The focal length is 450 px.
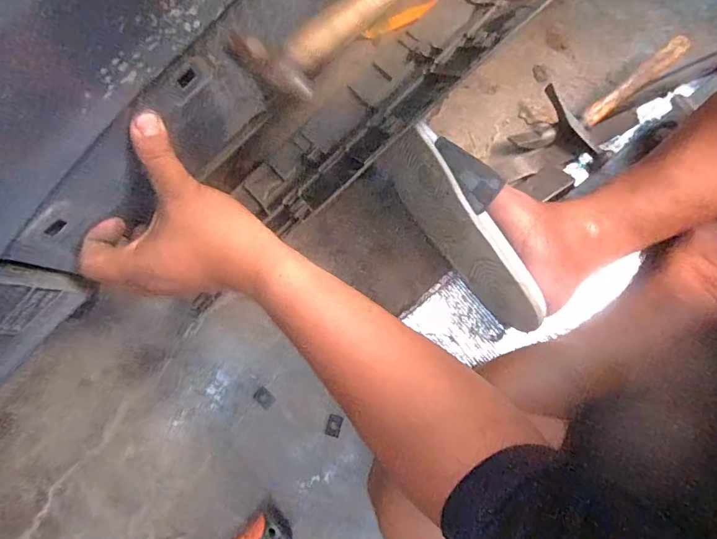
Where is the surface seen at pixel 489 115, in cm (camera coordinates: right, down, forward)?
(19.1, -22.6, 65.3)

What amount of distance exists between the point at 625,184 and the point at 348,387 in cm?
41.7

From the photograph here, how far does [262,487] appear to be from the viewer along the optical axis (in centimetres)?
52.1

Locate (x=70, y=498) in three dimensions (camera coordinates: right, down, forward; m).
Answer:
(-0.339, 0.269, 0.525)

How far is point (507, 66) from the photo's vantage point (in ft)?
2.200

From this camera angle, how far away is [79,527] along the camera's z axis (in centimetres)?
51.8

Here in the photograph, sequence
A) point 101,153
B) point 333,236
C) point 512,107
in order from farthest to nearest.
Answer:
point 512,107 > point 333,236 > point 101,153

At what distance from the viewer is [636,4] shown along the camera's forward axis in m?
0.720

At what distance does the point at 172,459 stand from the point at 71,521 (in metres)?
0.128

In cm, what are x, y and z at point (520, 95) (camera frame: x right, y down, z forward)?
(24.1, -25.7, 66.1)

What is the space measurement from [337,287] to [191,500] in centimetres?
36.6

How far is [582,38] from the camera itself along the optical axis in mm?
703

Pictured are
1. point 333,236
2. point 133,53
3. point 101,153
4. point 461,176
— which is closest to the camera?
point 133,53

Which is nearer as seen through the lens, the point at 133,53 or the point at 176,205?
the point at 133,53

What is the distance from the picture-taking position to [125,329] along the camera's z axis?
55.9 centimetres

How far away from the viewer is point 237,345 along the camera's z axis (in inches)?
22.38

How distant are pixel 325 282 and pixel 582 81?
585mm

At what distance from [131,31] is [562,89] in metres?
0.621

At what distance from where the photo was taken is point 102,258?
32.9 cm

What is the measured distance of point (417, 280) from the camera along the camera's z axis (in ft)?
1.933

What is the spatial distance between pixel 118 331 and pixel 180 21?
1.355 ft

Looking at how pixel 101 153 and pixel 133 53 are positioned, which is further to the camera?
pixel 101 153
